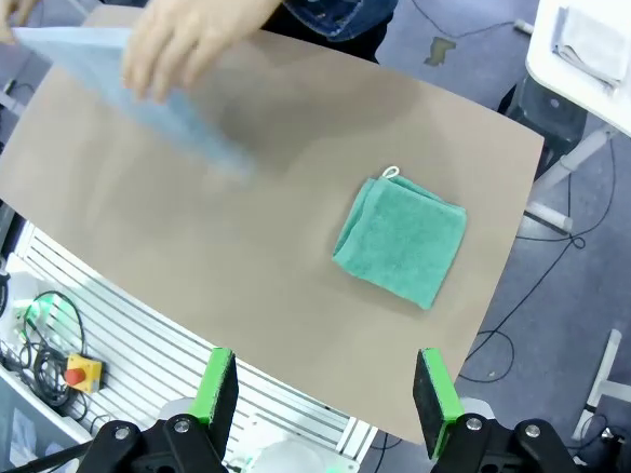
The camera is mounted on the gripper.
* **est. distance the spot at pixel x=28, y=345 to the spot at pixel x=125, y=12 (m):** 0.896
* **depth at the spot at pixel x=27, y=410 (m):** 0.728
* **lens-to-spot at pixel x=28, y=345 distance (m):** 0.773
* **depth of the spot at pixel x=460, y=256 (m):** 0.618
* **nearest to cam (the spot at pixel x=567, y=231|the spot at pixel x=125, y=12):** spot at pixel x=125, y=12
